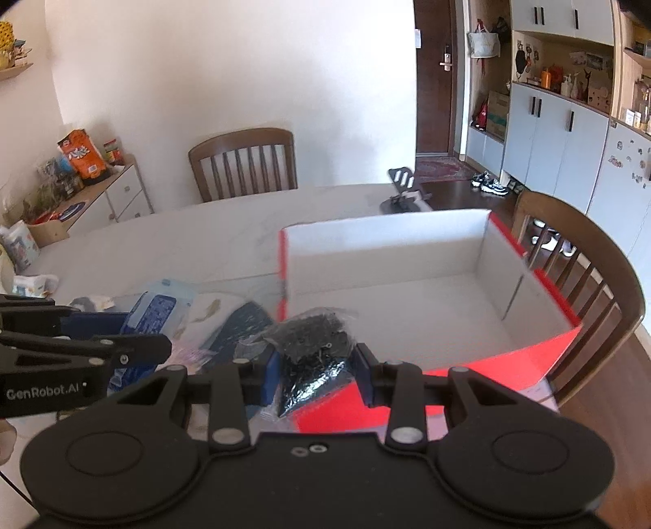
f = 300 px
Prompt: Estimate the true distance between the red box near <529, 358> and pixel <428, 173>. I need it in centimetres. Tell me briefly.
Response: Around 262.9 cm, point to point.

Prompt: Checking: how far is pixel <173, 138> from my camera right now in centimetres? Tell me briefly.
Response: It's about 111.5 cm away.

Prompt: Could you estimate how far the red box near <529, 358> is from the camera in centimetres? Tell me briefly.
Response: About 21.5 cm from the camera.

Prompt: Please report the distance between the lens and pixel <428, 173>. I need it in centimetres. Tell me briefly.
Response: 250.3 cm or so.

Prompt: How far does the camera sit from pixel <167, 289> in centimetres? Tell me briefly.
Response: The depth is 18.6 cm.

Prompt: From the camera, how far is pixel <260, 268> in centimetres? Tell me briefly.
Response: About 47.9 cm.

